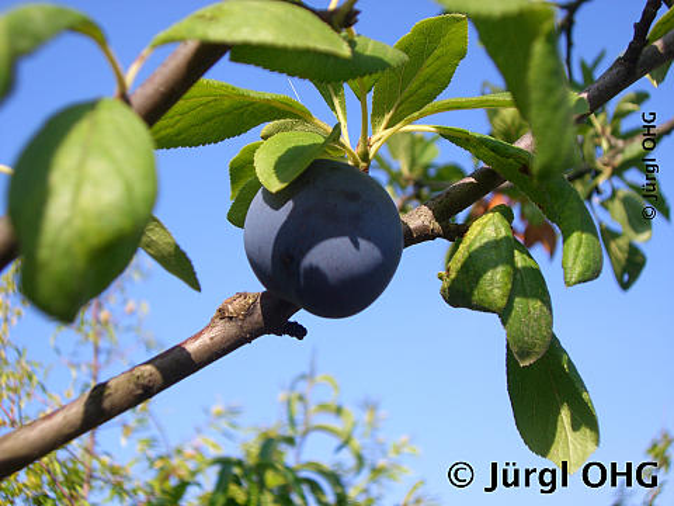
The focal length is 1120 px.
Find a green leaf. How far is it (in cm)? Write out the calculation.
Location: (80, 203)
Opposite edges: (49, 312), (108, 101)
Size in the image = sqrt((108 - 49)^2 + (312 - 101)^2) = 219 px
True size ≈ 3.4 cm
Distance = focal length * true size / size in the image = 1120 * 3.4 / 219 = 17.4 cm
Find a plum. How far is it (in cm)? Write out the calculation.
Location: (325, 239)
Opposite edges: (245, 235), (402, 243)
Size in the image = sqrt((402 - 245)^2 + (243 - 235)^2) = 157 px
True size ≈ 3.5 cm
Distance = focal length * true size / size in the image = 1120 * 3.5 / 157 = 25.0 cm
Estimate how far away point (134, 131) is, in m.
0.18
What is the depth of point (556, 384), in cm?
30.0
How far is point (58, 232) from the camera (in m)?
0.17
